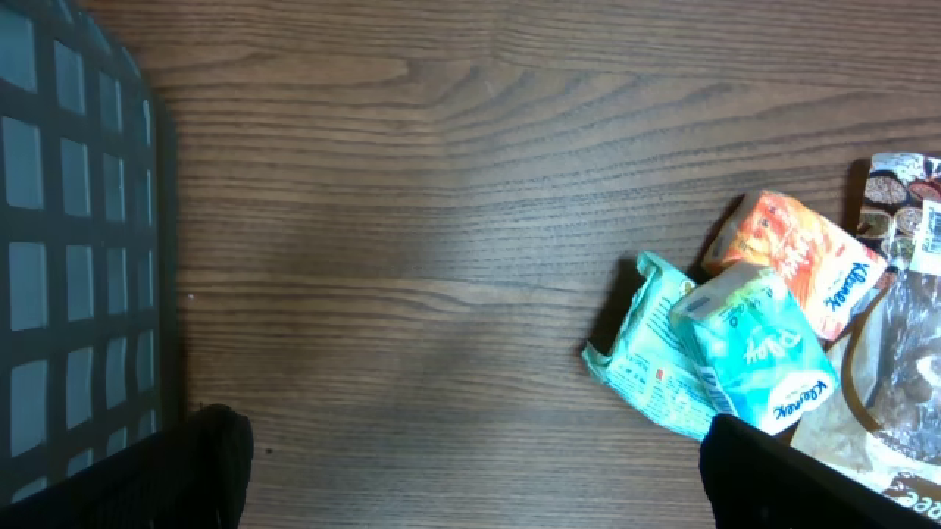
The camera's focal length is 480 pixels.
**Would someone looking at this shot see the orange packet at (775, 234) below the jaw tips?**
No.

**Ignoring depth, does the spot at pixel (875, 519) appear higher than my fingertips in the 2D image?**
No.

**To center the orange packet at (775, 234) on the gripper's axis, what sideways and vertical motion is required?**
Right by 16.1 cm, down by 2.3 cm.

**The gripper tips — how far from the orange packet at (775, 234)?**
Around 23.0 cm.

